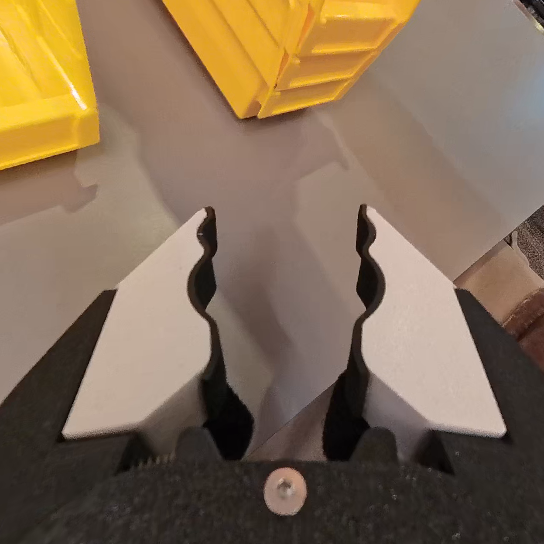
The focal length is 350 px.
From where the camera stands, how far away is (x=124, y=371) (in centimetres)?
7.4

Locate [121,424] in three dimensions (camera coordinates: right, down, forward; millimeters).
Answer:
(-26, 26, 66)

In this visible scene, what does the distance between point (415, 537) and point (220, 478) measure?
2.7cm

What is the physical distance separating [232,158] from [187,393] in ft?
0.723

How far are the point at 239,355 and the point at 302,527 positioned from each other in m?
0.168

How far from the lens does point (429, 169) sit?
12.90 inches

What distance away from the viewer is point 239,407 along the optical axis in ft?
0.671

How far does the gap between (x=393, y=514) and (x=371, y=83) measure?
38.4 centimetres

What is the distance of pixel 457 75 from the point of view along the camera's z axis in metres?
0.406

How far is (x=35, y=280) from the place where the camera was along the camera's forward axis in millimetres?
195

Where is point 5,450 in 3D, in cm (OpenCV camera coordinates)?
(-4.4, 2.9, 6.3)

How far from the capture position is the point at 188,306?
89 mm

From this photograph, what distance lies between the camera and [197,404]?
7.2 cm

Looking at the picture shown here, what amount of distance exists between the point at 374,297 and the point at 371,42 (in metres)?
0.204

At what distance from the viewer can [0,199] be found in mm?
203

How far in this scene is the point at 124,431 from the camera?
6.5cm

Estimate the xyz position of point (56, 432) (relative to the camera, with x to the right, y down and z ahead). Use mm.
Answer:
(-37, 27, 65)
